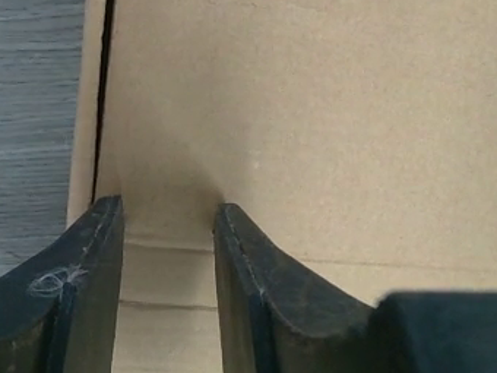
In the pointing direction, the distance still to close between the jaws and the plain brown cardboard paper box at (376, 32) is 4.7 cm.
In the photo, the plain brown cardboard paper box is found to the right of the gripper.
